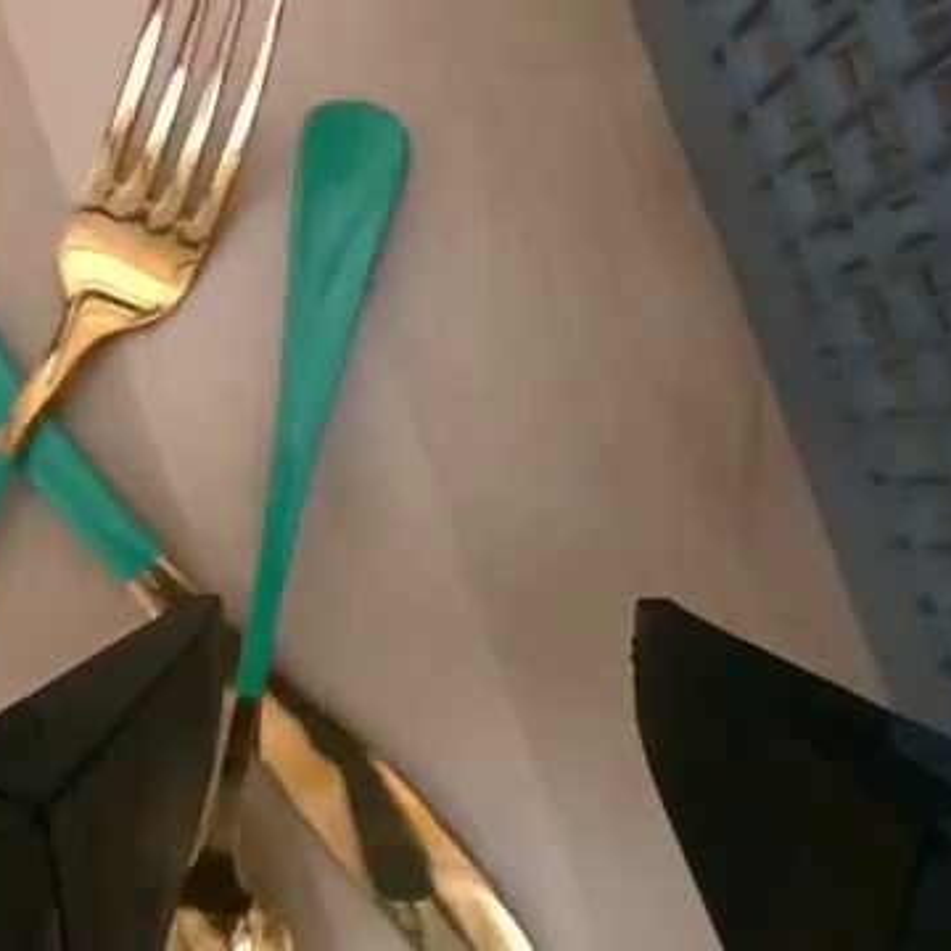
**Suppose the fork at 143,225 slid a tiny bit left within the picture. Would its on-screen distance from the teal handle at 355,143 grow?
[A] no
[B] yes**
[B]

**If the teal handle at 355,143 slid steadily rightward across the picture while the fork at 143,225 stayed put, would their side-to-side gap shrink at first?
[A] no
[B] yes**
[A]

